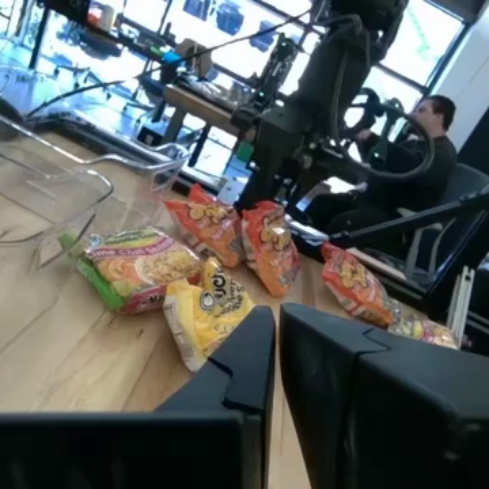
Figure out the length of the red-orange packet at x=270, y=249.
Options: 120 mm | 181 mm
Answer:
120 mm
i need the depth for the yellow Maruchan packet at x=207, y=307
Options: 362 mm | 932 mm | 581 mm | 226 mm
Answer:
362 mm
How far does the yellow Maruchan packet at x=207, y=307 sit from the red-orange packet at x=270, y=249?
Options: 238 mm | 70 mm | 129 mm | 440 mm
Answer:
238 mm
